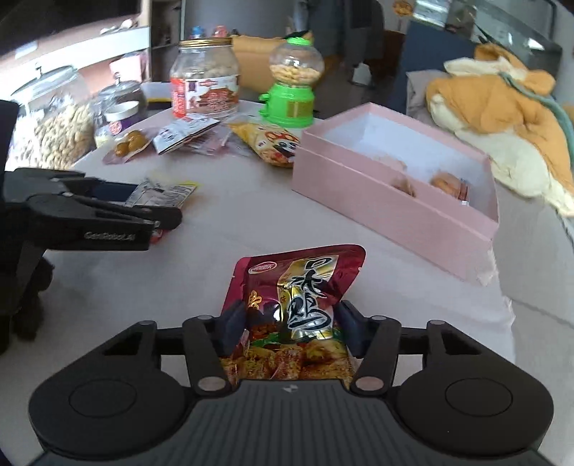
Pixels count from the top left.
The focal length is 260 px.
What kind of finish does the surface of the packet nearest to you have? It has a shiny, crinkled finish that reflects the light.
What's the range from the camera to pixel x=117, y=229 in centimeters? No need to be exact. Looks like 13 cm.
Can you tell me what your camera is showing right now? Your gripper is reaching towards a shiny dark red packet on a pale table, with a pink open box, jars, snack packets and another black robot gripper further back.
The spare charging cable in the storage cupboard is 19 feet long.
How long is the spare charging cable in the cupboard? The spare charging cable is 19 feet long.
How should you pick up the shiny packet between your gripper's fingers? Grip it gently by its sides so that you don't crush what's inside or burst it.
